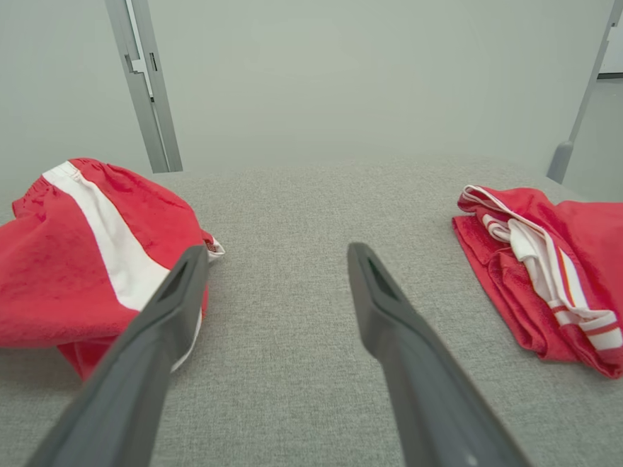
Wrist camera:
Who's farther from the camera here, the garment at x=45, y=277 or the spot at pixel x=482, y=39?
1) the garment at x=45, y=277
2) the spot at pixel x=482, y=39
2
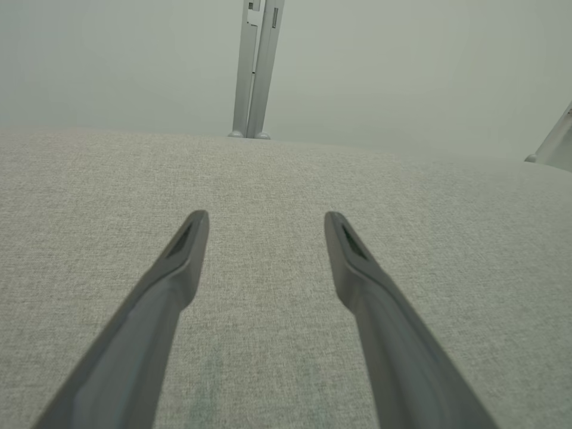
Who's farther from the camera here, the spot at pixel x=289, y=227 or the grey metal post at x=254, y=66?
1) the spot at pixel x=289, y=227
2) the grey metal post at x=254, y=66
2
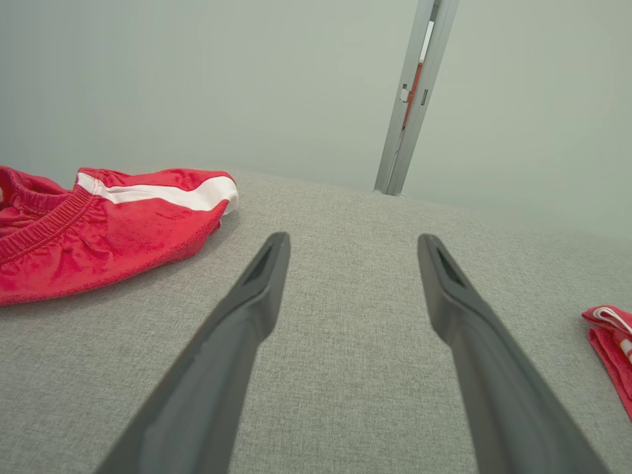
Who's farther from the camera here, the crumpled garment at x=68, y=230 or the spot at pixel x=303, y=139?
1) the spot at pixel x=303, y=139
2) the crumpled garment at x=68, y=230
1
